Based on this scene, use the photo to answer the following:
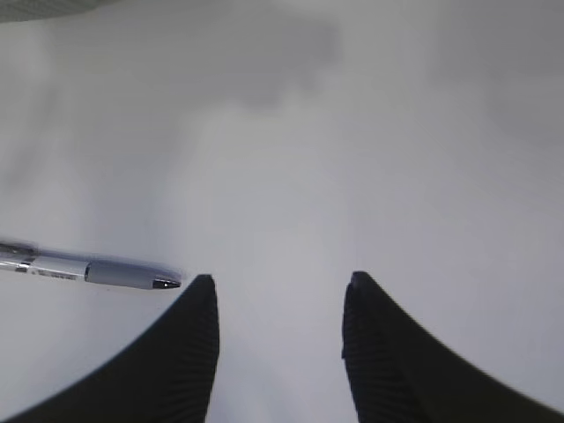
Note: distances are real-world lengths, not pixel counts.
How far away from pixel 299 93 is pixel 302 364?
0.179 m

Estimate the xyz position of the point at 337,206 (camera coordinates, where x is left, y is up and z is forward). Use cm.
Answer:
(-3.4, -0.8, 27.8)

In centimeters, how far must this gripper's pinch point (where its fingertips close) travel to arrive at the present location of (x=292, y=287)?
16.7

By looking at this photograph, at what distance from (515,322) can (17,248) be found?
1.073 ft

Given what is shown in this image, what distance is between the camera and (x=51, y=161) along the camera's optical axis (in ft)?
0.852

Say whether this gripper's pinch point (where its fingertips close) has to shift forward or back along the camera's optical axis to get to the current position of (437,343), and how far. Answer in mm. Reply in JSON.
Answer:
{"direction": "back", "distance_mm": 38}

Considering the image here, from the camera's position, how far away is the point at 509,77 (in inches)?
10.74

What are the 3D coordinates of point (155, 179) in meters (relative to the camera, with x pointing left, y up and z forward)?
(0.079, 0.009, 0.266)

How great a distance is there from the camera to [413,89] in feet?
0.884

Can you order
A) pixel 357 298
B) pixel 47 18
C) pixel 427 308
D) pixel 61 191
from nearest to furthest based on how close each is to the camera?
pixel 357 298 < pixel 47 18 < pixel 61 191 < pixel 427 308

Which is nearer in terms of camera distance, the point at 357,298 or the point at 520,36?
the point at 357,298

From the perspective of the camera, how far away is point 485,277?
0.293 meters

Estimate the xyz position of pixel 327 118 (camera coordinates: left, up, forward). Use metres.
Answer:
(-0.027, 0.047, 0.268)

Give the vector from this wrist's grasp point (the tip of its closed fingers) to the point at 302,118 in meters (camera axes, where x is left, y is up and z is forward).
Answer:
(-0.013, 0.072, 0.146)

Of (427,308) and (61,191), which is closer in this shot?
(61,191)

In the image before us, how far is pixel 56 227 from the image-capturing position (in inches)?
10.48

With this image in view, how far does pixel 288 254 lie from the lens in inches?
11.02

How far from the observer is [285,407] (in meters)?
0.297

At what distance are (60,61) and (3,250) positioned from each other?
11.7 cm

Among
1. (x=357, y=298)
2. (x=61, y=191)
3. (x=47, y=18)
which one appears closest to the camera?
(x=357, y=298)

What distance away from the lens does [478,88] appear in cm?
27.3

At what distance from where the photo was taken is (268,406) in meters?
0.296

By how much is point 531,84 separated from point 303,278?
190 millimetres

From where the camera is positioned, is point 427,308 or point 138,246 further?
point 427,308

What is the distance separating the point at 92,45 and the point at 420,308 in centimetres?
26.4

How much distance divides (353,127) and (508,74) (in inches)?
4.01

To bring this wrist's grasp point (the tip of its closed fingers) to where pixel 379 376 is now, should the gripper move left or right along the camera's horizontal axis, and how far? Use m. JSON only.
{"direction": "right", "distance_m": 0.020}
